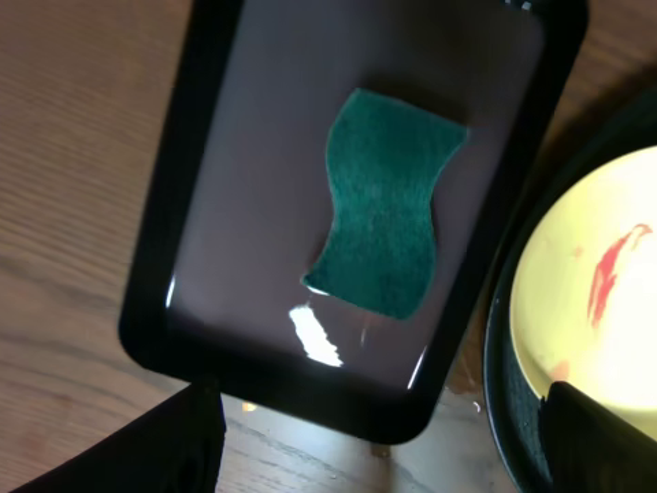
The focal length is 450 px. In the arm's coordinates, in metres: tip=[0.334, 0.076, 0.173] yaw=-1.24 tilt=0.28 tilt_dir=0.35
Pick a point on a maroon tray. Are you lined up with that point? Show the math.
Maroon tray: at (236, 233)
Where the gripper would land: (382, 257)
Error right in the picture ≈ -0.092 m
Error up in the picture ≈ 0.008 m
Picture right, in the arm's axes = (cos(yaw), sin(yaw)) = (cos(-1.24), sin(-1.24)) = (0.325, -0.946)
Picture up, in the arm's axes = (-sin(yaw), cos(yaw)) = (0.946, 0.325)
Move = error right × picture right + error up × picture up = -0.092 × (0.325, -0.946) + 0.008 × (0.946, 0.325) = (-0.022, 0.090) m
Goal = tip + move = (0.334, 0.076) + (-0.022, 0.090) = (0.312, 0.166) m
Length of the move = √((-0.022)² + 0.090²) = 0.093 m
Lined up (within 0.02 m)? 0.093 ≥ 0.02, so no
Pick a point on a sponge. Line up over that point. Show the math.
Sponge: at (382, 201)
Where the gripper would land: (382, 257)
Error right in the picture ≈ 0.000 m
Error up in the picture ≈ 0.031 m
Picture right, in the arm's axes = (cos(yaw), sin(yaw)) = (cos(-1.24), sin(-1.24)) = (0.325, -0.946)
Picture up, in the arm's axes = (-sin(yaw), cos(yaw)) = (0.946, 0.325)
Move = error right × picture right + error up × picture up = 0.000 × (0.325, -0.946) + 0.031 × (0.946, 0.325) = (0.029, 0.010) m
Goal = tip + move = (0.334, 0.076) + (0.029, 0.010) = (0.363, 0.086) m
Length of the move = √(0.029² + 0.010²) = 0.031 m
Lined up before the move (within 0.02 m)? 0.031 ≥ 0.02, so no
